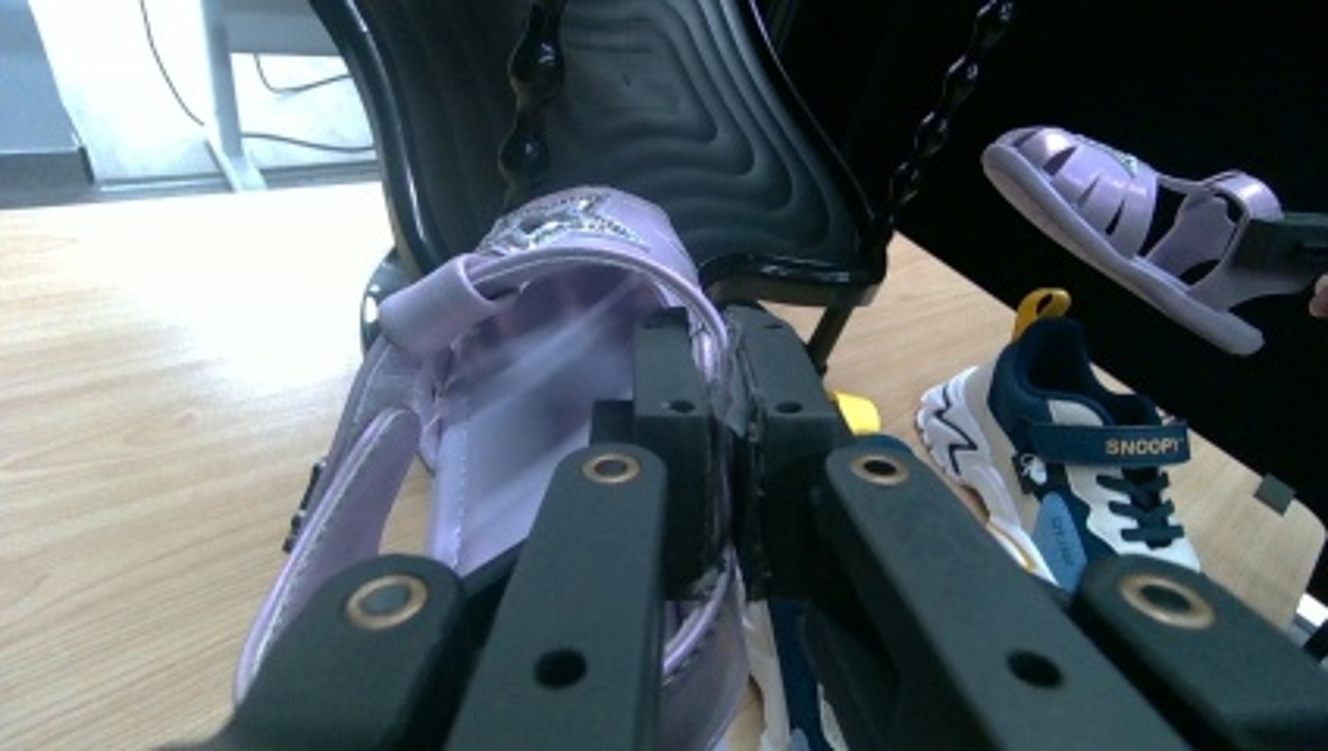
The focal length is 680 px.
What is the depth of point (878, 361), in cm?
51.1
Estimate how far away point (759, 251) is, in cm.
34.7
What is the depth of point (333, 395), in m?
0.347
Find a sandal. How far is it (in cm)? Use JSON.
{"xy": [1238, 251], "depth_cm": 31.9}
